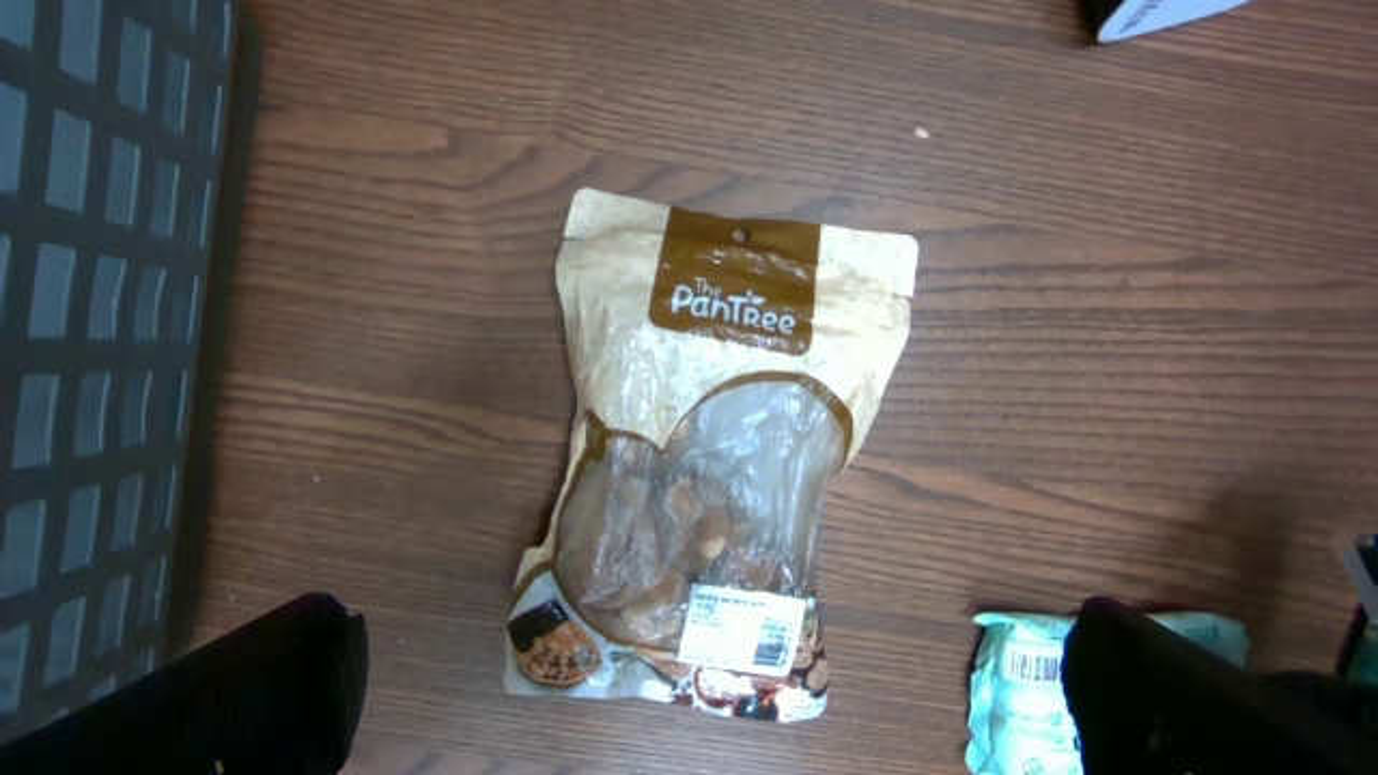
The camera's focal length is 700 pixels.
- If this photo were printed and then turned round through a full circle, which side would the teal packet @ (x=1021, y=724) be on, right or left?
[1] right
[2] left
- 1
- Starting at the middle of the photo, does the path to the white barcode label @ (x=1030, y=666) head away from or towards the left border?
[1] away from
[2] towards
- 1
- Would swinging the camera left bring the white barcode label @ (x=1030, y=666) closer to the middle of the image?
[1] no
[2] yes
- 1
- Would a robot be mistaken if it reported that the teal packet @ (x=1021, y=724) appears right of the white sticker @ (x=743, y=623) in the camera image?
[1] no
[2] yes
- 1
